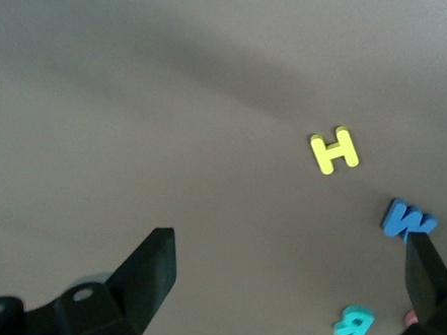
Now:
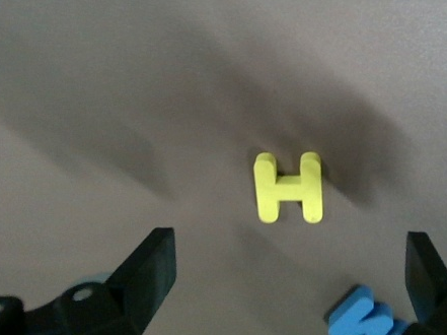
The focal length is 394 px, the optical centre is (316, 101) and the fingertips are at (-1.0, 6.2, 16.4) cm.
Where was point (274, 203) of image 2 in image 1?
[328, 161]
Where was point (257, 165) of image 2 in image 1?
[313, 142]
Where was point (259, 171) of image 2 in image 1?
[315, 144]
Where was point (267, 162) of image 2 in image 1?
[319, 139]
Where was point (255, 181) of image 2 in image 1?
[314, 151]
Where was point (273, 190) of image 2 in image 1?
[325, 153]
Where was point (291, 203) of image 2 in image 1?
[338, 158]
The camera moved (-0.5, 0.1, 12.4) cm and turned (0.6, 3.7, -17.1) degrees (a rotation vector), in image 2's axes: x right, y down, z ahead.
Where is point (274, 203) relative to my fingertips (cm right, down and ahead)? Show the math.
Match in image 1: (328, 161)
Lens distortion: small
With the camera's turn undone = (328, 161) rotated by (-0.6, -3.7, 17.1) degrees = (284, 162)
Parallax in y = 162 − 203 = -41 px
Pixels from centre = 162 − 101 = 61 px
Depth = (focal length × move down − pixels from centre × move ahead) ÷ parallax = (394 × 0.1 − 61 × 12.4) ÷ (-41) = (39.4 − 756.4) ÷ (-41) = -717 ÷ (-41) = 17.5 cm
Right of the camera = (x − centre x) × depth ÷ focal length = (274 − 316) × 17.5 ÷ 394 = -1.9 cm
Down from the camera = (y − centre y) × depth ÷ focal length = (203 − 101) × 17.5 ÷ 394 = 4.5 cm
From the fingertips = (right, down, depth) − fingertips = (-1.9, 4.5, 17.5) − (-1.0, 6.2, 16.4) = (-0.9, -1.7, 1.1) cm
If I closed now, would that point be between the fingertips? maybe
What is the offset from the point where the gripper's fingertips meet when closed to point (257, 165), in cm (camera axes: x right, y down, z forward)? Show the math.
Match in image 1: (313, 142)
Lens distortion: small
With the camera's turn undone = (313, 142) rotated by (-0.6, -3.7, 17.1) degrees = (275, 140)
Parallax in y = 140 − 165 = -25 px
Pixels from centre = 140 − 101 = 39 px
Depth = (focal length × move down − pixels from centre × move ahead) ÷ parallax = (394 × 0.1 − 39 × 12.4) ÷ (-25) = (39.4 − 483.6) ÷ (-25) = -444.2 ÷ (-25) = 17.8 cm
Right of the camera = (x − centre x) × depth ÷ focal length = (257 − 316) × 17.8 ÷ 394 = -2.7 cm
Down from the camera = (y − centre y) × depth ÷ focal length = (165 − 101) × 17.8 ÷ 394 = 2.9 cm
From the fingertips = (right, down, depth) − fingertips = (-2.7, 2.9, 17.8) − (-1.0, 6.2, 16.4) = (-1.7, -3.3, 1.4) cm
If I closed now, would that point be between the fingertips? no
